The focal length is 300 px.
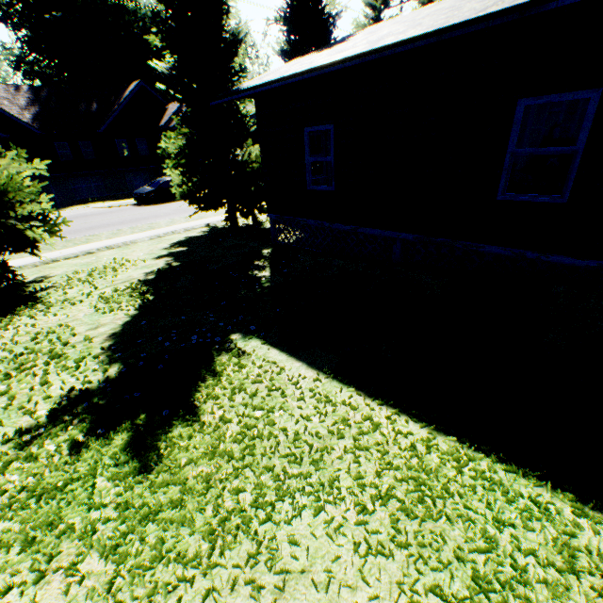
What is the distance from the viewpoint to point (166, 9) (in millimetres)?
10477

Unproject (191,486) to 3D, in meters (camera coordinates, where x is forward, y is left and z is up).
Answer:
(3.11, 1.13, -1.91)

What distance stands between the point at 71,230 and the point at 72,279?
9183 millimetres

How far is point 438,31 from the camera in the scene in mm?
4391

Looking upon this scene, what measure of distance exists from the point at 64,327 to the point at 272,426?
5.52 meters

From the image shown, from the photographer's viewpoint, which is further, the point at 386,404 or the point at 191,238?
the point at 191,238

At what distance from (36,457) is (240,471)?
2.51 metres

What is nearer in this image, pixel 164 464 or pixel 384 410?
pixel 164 464

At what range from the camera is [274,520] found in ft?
9.06

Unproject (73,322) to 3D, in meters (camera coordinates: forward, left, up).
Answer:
(6.59, 4.97, -0.46)

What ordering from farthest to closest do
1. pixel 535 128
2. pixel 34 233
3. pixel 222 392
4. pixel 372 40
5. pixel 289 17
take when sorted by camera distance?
pixel 289 17 > pixel 535 128 > pixel 34 233 > pixel 372 40 > pixel 222 392

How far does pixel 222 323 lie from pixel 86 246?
9.79m

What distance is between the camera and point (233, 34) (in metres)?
10.3

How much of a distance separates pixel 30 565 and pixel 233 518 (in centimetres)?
171

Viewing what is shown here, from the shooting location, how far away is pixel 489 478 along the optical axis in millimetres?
2891

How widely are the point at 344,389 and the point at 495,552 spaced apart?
7.07ft

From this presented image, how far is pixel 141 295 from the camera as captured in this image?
7.68m

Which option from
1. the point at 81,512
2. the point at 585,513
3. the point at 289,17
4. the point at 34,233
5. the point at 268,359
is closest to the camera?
the point at 585,513

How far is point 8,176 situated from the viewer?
7.55 meters

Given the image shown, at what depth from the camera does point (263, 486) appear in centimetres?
300

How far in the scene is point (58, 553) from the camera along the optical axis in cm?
267

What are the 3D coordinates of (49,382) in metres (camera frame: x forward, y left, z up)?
(4.66, 3.90, -1.26)

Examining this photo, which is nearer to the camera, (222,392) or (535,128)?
(222,392)
